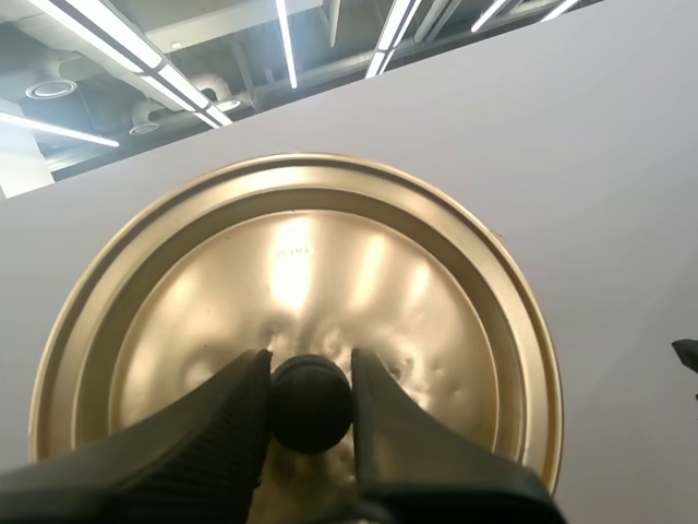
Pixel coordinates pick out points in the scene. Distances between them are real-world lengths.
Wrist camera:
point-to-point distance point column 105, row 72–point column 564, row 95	423.5 cm
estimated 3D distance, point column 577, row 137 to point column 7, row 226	67.2 cm
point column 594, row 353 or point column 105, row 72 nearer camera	Point column 594, row 353
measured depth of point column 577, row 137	51.2 cm
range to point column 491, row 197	51.3 cm
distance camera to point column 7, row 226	47.1 cm
